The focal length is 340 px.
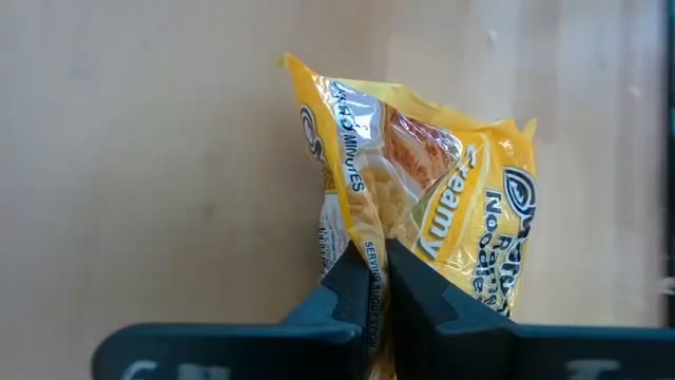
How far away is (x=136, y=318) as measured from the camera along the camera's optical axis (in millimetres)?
101

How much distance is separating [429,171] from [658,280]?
0.33m

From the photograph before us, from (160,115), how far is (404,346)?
9.7cm

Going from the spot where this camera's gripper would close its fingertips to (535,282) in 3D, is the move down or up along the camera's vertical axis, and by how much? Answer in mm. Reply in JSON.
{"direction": "down", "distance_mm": 35}

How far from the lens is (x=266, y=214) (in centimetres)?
12.3

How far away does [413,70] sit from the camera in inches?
6.44

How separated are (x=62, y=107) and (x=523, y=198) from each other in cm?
15.6

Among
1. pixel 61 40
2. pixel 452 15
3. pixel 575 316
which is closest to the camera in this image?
pixel 61 40

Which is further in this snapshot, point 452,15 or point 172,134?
point 452,15

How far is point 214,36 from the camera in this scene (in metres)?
0.12

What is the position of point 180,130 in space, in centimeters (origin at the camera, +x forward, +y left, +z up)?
(11.0, 5.2, 2.0)

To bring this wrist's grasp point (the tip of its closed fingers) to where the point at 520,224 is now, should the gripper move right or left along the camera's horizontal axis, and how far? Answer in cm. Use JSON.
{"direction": "right", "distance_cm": 5.8}

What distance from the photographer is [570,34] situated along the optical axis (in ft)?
0.80

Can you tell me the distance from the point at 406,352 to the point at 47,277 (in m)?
0.10

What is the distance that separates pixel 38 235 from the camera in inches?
3.56

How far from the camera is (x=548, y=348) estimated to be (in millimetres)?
35

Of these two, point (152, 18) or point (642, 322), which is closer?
point (152, 18)

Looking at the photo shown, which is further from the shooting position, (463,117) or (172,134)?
(463,117)

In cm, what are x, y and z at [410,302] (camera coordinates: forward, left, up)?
(6.9, -1.4, -2.2)

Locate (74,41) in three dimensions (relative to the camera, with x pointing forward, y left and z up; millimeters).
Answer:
(97, 76, 43)

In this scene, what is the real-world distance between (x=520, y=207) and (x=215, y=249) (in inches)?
4.43

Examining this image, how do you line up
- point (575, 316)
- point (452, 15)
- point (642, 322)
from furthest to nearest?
point (642, 322), point (575, 316), point (452, 15)

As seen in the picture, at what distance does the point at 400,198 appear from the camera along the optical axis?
10.6 cm

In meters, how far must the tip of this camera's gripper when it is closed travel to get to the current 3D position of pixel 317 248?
0.03

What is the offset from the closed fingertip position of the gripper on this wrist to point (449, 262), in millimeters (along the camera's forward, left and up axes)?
(4, -26, -4)

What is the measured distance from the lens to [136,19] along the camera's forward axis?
0.10 m

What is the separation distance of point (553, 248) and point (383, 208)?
0.560ft
